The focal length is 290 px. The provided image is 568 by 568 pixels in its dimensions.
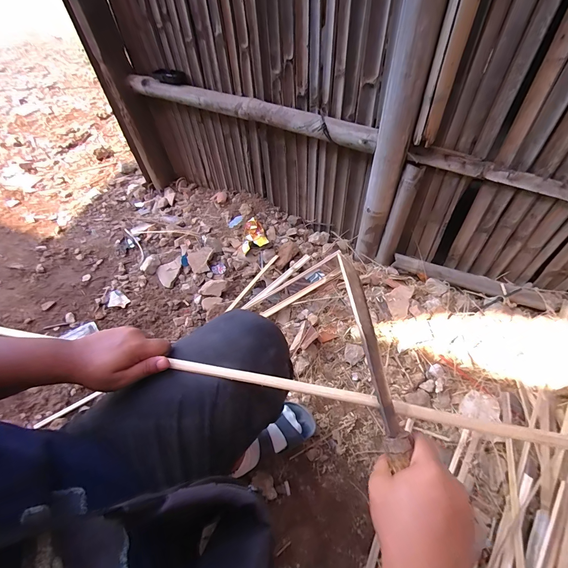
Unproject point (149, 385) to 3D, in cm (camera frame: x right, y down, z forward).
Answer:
(-18.1, 13.7, 38.9)

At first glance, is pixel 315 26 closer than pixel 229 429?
No

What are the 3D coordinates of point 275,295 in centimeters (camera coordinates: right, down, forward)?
(-2.8, 3.8, 92.9)

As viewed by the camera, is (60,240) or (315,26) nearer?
(315,26)

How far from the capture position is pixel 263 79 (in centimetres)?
78.5

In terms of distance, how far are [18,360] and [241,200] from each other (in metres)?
0.877

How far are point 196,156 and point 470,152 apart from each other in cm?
96.9

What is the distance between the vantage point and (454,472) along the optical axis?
24.73 inches

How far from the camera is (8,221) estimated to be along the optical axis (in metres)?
1.279

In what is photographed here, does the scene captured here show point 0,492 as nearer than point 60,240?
Yes

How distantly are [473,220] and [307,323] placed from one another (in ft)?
1.720

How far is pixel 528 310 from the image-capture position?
2.647ft

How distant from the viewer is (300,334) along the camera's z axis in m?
0.839

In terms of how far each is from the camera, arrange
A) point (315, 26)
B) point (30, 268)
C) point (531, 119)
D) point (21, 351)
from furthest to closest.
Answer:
1. point (30, 268)
2. point (315, 26)
3. point (531, 119)
4. point (21, 351)

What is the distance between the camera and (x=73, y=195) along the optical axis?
1361mm

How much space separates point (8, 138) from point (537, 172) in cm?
255.9

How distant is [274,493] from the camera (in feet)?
2.098

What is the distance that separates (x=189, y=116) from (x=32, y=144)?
132.9 centimetres

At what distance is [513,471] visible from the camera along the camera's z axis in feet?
1.942

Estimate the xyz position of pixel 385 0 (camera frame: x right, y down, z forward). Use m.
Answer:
(0.205, -0.573, 0.584)

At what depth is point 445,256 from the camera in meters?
0.863

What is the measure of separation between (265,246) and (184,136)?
1.814 feet

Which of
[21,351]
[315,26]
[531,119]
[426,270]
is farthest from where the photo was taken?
[426,270]
